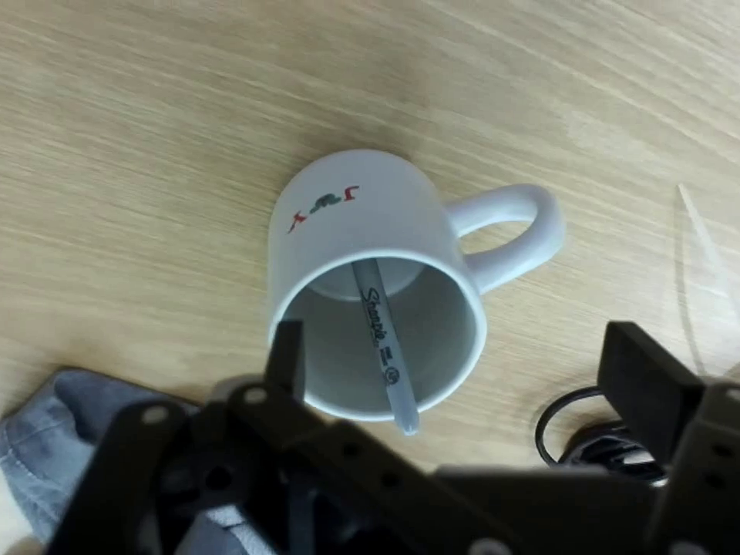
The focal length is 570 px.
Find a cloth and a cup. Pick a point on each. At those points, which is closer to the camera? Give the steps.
Cloth: pixel (71, 428), depth ≈ 34.2 cm
Cup: pixel (380, 203), depth ≈ 23.9 cm
Comparison: 23.9 < 34.2
Closer: cup
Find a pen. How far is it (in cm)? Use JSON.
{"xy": [385, 351], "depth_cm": 25.2}
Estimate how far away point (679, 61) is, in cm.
28.4
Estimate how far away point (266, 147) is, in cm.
29.4
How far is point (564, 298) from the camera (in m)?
0.353
